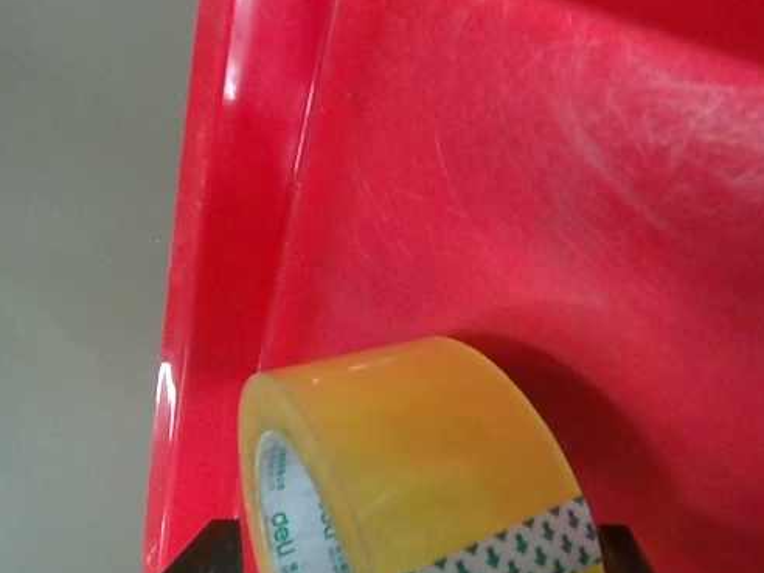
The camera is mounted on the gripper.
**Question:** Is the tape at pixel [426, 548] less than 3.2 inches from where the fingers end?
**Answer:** Yes.

